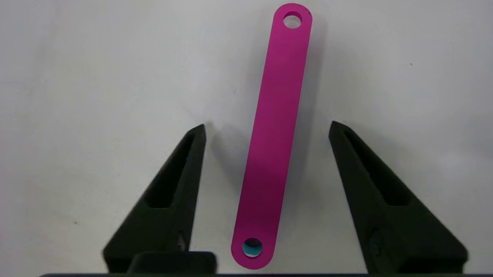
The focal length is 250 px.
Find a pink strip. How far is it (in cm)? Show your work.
Pixel: (271, 143)
Opposite edges: (252, 132), (293, 140)
Span in the image = sqrt((293 - 252)**2 + (140 - 132)**2) = 42 px
True span ~ 2.0 cm
Distance = focal length * true span / span in the image = 250 * 2.0 / 42 = 11.9 cm
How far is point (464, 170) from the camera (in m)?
0.126
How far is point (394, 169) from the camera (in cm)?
12.7
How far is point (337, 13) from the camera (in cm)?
14.1
